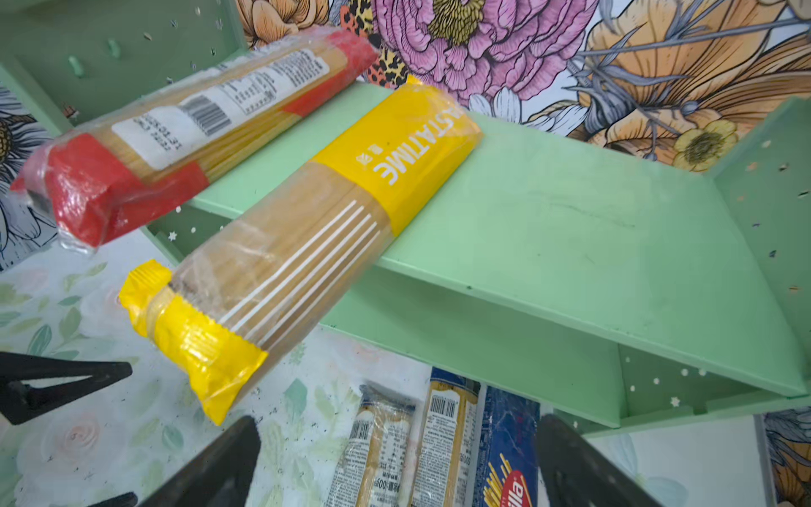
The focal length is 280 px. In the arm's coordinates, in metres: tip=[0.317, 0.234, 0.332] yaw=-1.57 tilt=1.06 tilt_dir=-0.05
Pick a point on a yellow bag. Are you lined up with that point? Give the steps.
Yellow bag: at (307, 237)
Where the gripper would land if it went straight down: (371, 460)
Error right in the picture ≈ -0.043 m
Error up in the picture ≈ 0.081 m
Picture right, in the arm's axes = (cos(yaw), sin(yaw)) = (cos(-1.57), sin(-1.57)) = (0.001, -1.000)
Picture up, in the arm's axes = (-sin(yaw), cos(yaw)) = (1.000, 0.001)
Move = error right * picture right + error up * picture up = -0.043 * (0.001, -1.000) + 0.081 * (1.000, 0.001) = (0.081, 0.043) m
New position = tip + move = (0.317, 0.234) + (0.081, 0.043) = (0.398, 0.277) m
Distance to move = sqrt(0.081^2 + 0.043^2) = 0.092 m
Lined up (within 0.02 m)? 0.092 >= 0.02, so no
